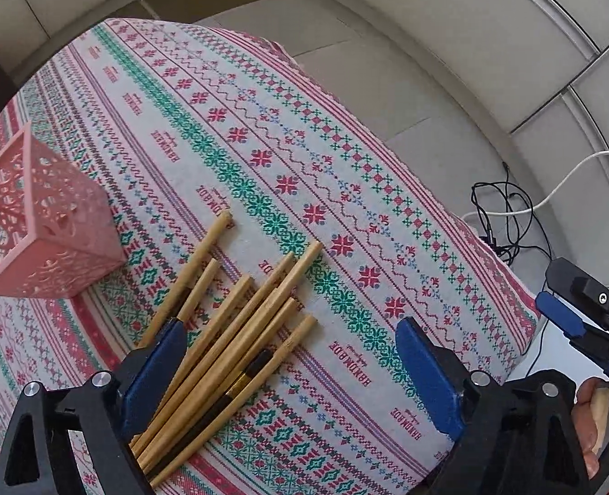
Find the cloth-covered tabletop. Give the pixel, then the depth in cm. -> <339, 168>, 20 centimeters
